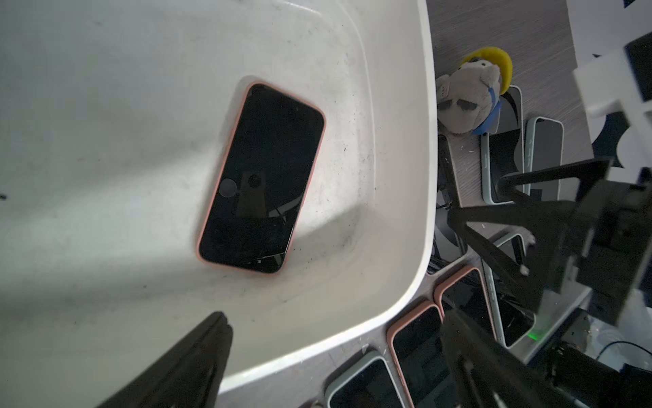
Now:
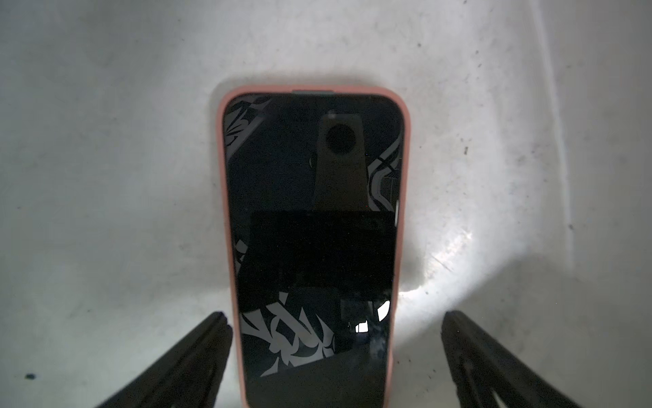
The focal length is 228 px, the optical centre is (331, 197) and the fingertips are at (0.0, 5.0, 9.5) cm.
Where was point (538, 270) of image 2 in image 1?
[364, 210]
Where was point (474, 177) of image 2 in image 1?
[346, 161]
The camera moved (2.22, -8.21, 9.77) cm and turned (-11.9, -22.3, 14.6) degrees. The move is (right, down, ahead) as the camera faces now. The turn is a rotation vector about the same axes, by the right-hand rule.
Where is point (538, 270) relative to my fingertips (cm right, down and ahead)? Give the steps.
In image 1: (364, 210)
Lens distortion: small
Corrected for the turn = (364, 210) rotated by (11.9, 22.3, -14.6) degrees = (462, 138)
Parallax in y = 138 - 270 = -132 px
Pixels from centre = 138 - 197 = -59 px
Depth = (focal length * move down - pixels from centre * move ahead) / parallax = (228 * (-8.21) - (-59) * 9.77) / (-132) = (-1871.88 - (-576.43)) / (-132) = -1295.45 / (-132) = 9.8 cm
Right of the camera = (x - centre x) * depth / focal length = (538 - 331) * 9.8 / 228 = 8.9 cm
Down from the camera = (y - centre y) * depth / focal length = (270 - 197) * 9.8 / 228 = 3.1 cm
Offset = (right, down, depth) - fingertips = (8.9, 3.1, 9.8) - (0.0, 5.0, 9.5) = (8.9, -1.9, 0.3) cm
Between the fingers? no
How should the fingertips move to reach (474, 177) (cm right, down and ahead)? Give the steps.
In image 1: (346, 161)
Lens distortion: small
Corrected for the turn = (346, 161) rotated by (11.9, 22.3, -14.6) degrees = (427, 88)
Parallax in y = 88 - 177 = -89 px
Pixels from centre = 88 - 197 = -109 px
Depth = (focal length * move down - pixels from centre * move ahead) / parallax = (228 * (-8.21) - (-109) * 9.77) / (-89) = (-1871.88 - (-1064.93)) / (-89) = -806.95 / (-89) = 9.1 cm
Right of the camera = (x - centre x) * depth / focal length = (474 - 331) * 9.1 / 228 = 5.7 cm
Down from the camera = (y - centre y) * depth / focal length = (177 - 197) * 9.1 / 228 = -0.8 cm
Offset = (right, down, depth) - fingertips = (5.7, -0.8, 9.1) - (0.0, 5.0, 9.5) = (5.7, -5.8, -0.4) cm
Between the fingers? no
